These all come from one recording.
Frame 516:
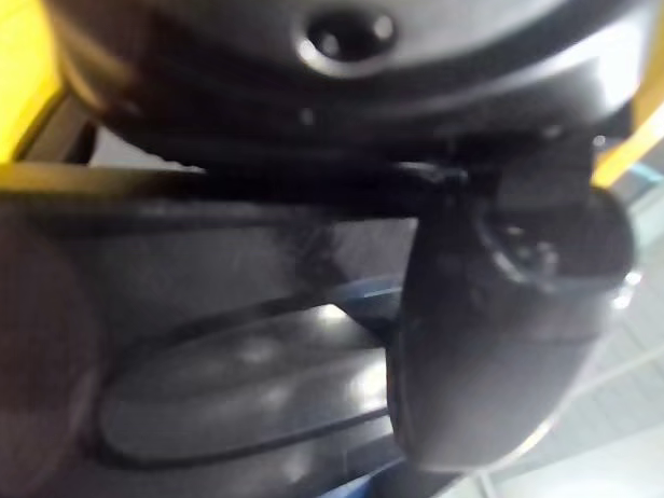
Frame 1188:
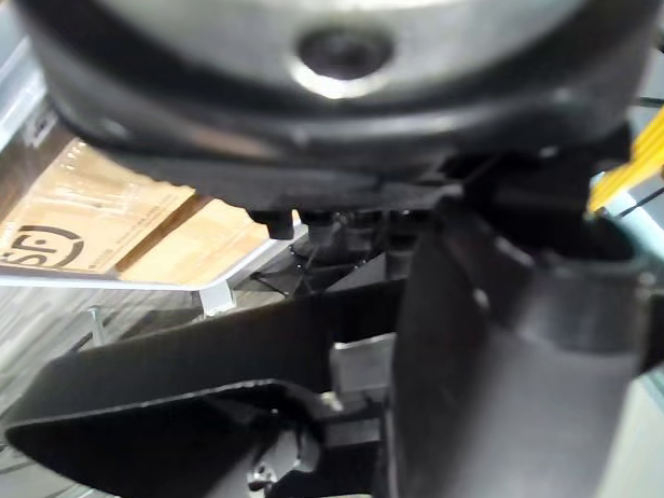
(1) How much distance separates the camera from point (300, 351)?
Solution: Around 12.2 cm.
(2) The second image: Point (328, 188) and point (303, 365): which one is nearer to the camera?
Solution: Point (328, 188).
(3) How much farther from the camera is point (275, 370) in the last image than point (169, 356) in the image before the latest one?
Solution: 5.4 cm.
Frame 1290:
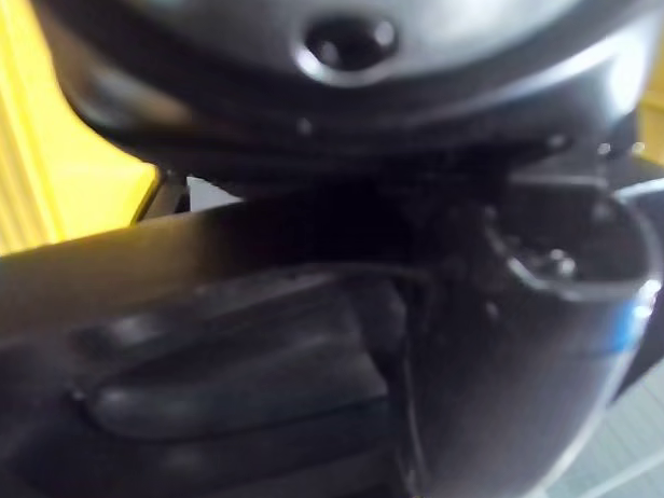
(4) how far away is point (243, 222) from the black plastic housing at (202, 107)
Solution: Around 2.0 cm.
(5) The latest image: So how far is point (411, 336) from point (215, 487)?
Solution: Around 6.0 cm.
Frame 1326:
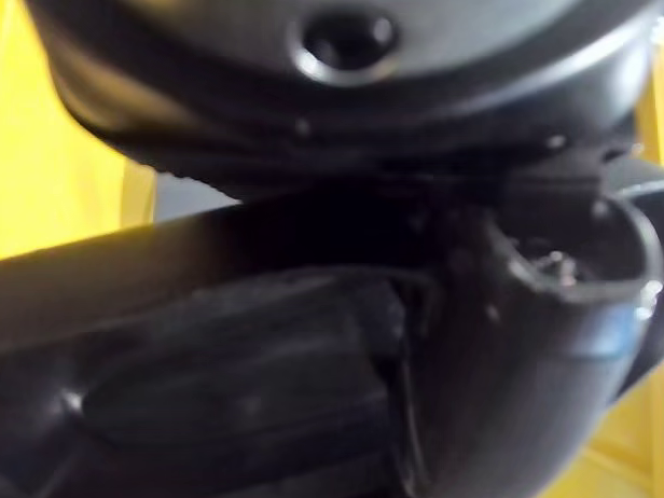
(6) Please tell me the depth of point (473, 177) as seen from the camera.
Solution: Around 5.3 cm.
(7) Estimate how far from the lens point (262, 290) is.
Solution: Around 7.2 cm.
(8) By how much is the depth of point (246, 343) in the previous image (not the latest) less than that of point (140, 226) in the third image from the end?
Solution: 34.8 cm.
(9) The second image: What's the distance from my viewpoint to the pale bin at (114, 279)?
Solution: Around 47.1 cm.
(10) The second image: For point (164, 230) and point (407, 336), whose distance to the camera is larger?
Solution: Point (164, 230).
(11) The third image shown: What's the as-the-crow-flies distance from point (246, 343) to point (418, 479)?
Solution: Around 4.6 cm.
